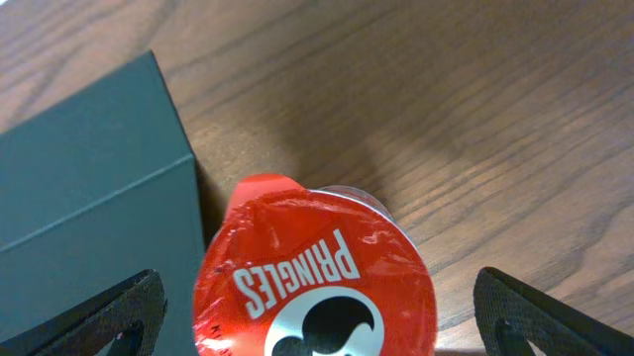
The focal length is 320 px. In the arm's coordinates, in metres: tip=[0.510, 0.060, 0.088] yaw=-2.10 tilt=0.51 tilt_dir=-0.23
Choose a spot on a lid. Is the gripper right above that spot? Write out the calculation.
Lid: pixel (313, 283)
Going straight down, the gripper lands at: (313, 294)
Gap right in the picture ~ 0.000 m
Gap up in the picture ~ 0.004 m
Picture right, in the arm's axes = (cos(yaw), sin(yaw)) = (cos(-2.10), sin(-2.10)) = (-0.505, -0.863)
Picture up, in the arm's axes = (-sin(yaw), cos(yaw)) = (0.863, -0.505)
Move = gap right * picture right + gap up * picture up = 0.000 * (-0.505, -0.863) + 0.004 * (0.863, -0.505) = (0.003, -0.002) m
Goal = tip + move = (0.510, 0.060) + (0.003, -0.002) = (0.513, 0.058) m
Length of the move = sqrt(0.003**2 + (-0.002)**2) = 0.004 m
Lined up (within 0.02 m)? 0.004 < 0.02, so yes
